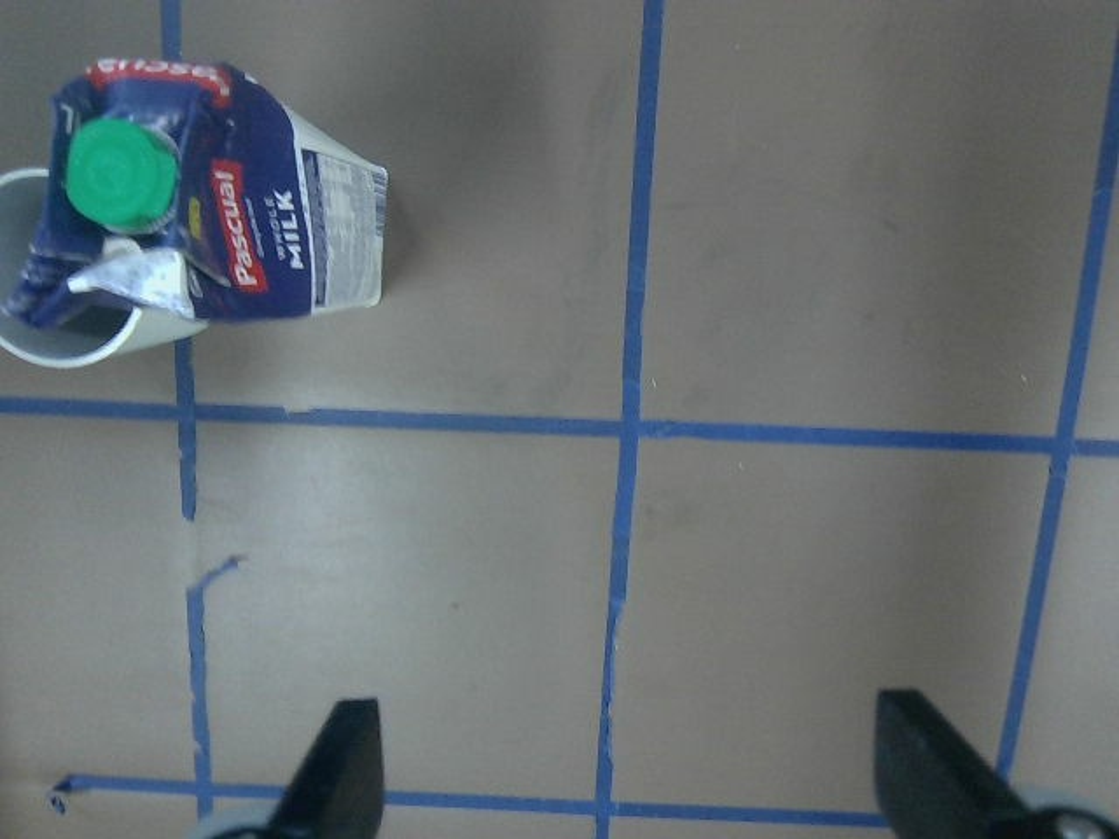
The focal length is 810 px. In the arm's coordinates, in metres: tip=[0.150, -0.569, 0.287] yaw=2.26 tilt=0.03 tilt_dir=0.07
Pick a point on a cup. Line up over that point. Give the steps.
Cup: at (21, 184)
Spot straight below the gripper: (596, 451)
Offset right in the picture ≈ -0.237 m
Offset up in the picture ≈ 0.135 m
Picture right, in the arm's axes = (cos(yaw), sin(yaw)) = (cos(2.26), sin(2.26)) = (-0.636, 0.772)
Picture up, in the arm's axes = (-sin(yaw), cos(yaw)) = (-0.772, -0.636)
Move = offset right × picture right + offset up × picture up = -0.237 × (-0.636, 0.772) + 0.135 × (-0.772, -0.636) = (0.047, -0.269) m
Target = tip + move = (0.150, -0.569) + (0.047, -0.269) = (0.197, -0.838) m
Distance to move = √(0.047² + (-0.269)²) = 0.273 m
Already lined up (within 0.02 m)? 0.273 ≥ 0.02, so no
